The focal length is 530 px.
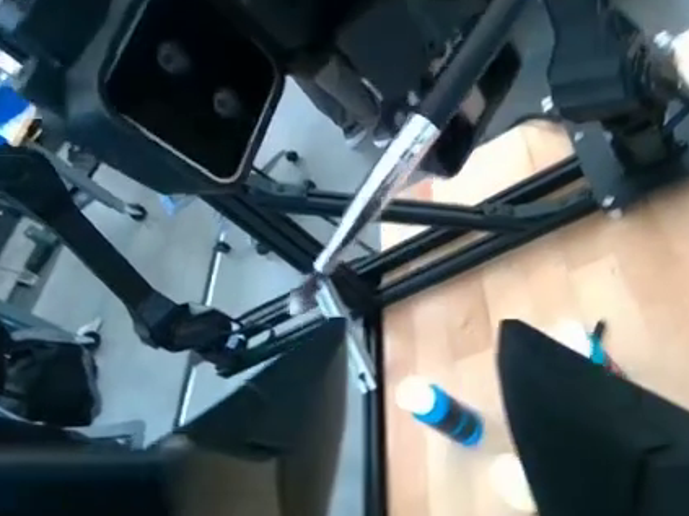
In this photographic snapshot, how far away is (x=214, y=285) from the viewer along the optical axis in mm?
2859

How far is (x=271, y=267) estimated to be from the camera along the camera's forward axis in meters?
2.564

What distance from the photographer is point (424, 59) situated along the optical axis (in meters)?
0.136

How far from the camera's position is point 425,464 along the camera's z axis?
1.692 feet

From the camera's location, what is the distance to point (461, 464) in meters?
0.490

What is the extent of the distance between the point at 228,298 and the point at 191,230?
954 mm

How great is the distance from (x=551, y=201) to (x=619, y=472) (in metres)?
0.536

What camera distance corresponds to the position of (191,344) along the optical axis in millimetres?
743

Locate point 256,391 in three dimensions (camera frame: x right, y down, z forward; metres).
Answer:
(-0.012, 0.018, 0.073)

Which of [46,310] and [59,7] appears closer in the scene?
[59,7]

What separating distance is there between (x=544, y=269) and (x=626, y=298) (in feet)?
0.302

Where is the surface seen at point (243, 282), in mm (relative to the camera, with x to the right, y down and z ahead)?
(-496, 120, 2668)

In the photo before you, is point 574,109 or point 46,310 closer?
point 574,109

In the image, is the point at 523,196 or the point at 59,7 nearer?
the point at 59,7

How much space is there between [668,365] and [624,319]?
0.056m

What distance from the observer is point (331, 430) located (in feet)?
0.292

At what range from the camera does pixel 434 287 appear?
0.634 metres
